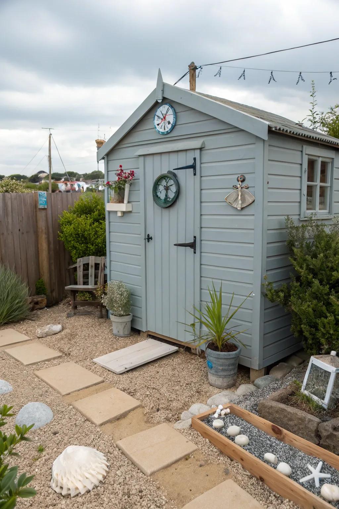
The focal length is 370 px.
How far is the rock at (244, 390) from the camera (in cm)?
348.0
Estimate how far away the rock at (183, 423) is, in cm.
286.5
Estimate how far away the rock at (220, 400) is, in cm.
329.9
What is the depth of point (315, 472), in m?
2.096
